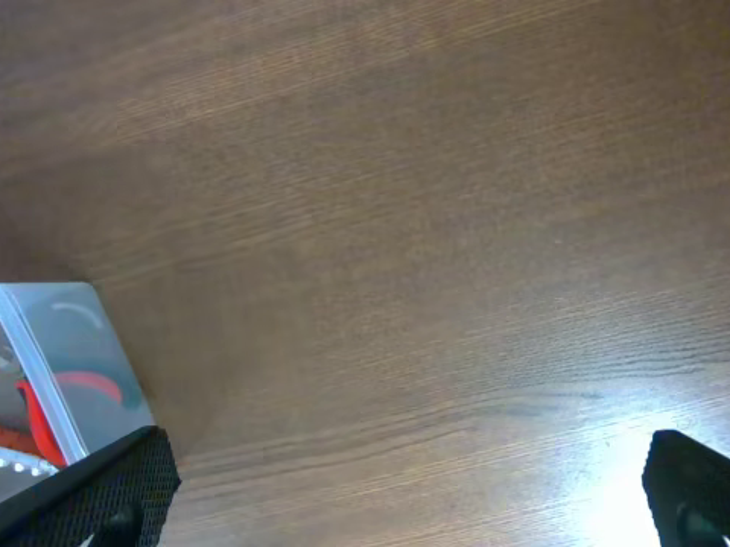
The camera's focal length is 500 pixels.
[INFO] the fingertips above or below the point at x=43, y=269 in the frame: below
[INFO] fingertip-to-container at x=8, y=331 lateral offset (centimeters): 21.9 to the left
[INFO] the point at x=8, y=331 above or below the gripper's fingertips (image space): above
